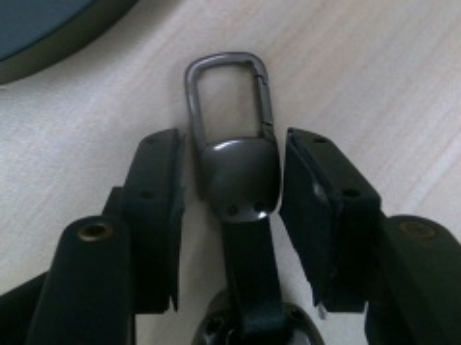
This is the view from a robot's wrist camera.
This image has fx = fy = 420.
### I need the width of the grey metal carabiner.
18 mm

